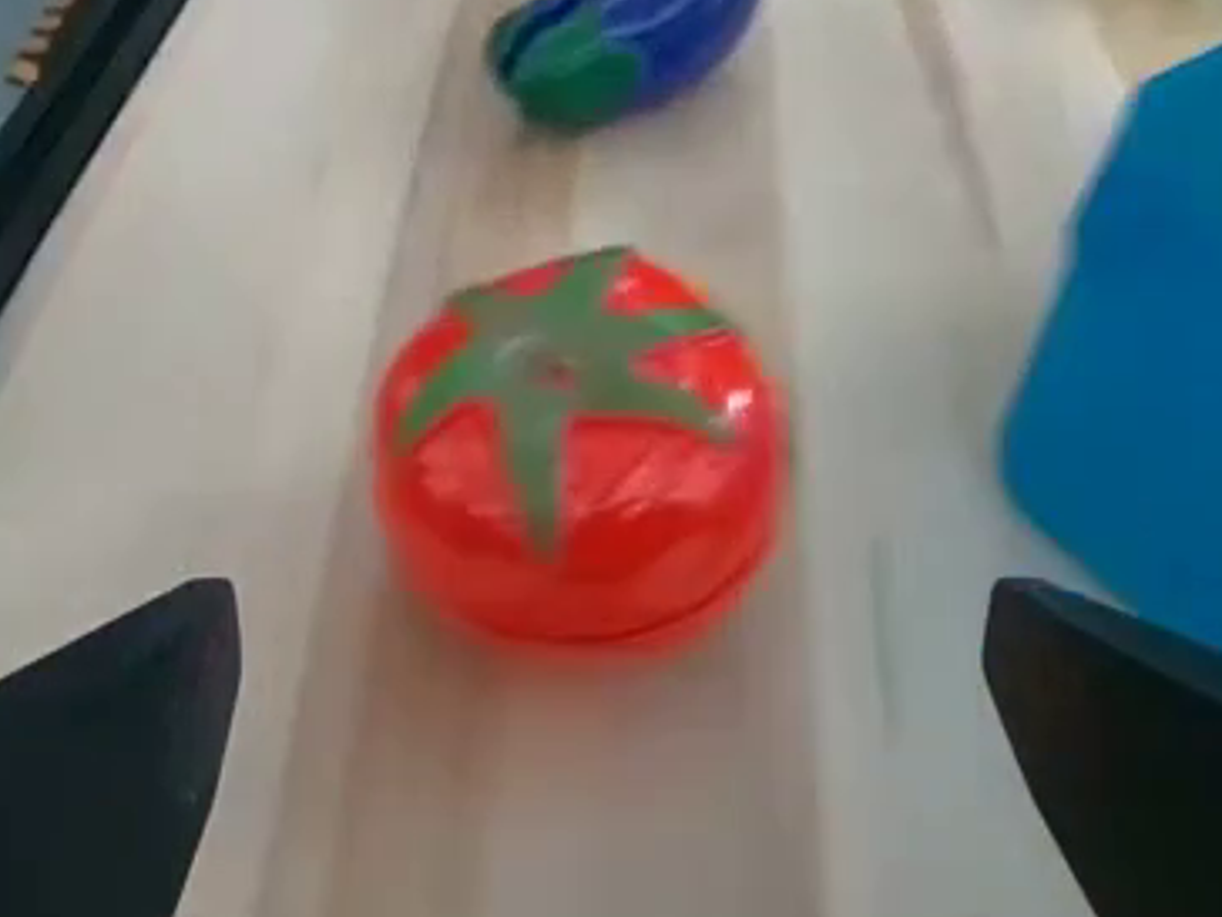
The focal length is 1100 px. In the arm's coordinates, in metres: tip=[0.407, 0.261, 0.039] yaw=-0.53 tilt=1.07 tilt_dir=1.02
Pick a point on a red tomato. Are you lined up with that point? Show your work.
Red tomato: at (575, 451)
Where the gripper would land, going straight down: (601, 810)
Offset right in the picture ~ -0.006 m
Offset up in the picture ~ 0.023 m
Picture right, in the arm's axes = (cos(yaw), sin(yaw)) = (cos(-0.53), sin(-0.53)) = (0.863, -0.506)
Picture up, in the arm's axes = (-sin(yaw), cos(yaw)) = (0.506, 0.863)
Move = offset right * picture right + offset up * picture up = -0.006 * (0.863, -0.506) + 0.023 * (0.506, 0.863) = (0.006, 0.023) m
Target = tip + move = (0.407, 0.261) + (0.006, 0.023) = (0.413, 0.284) m
Length of the move = sqrt(0.006**2 + 0.023**2) = 0.024 m
Lined up (within 0.02 m)? 0.024 >= 0.02, so no
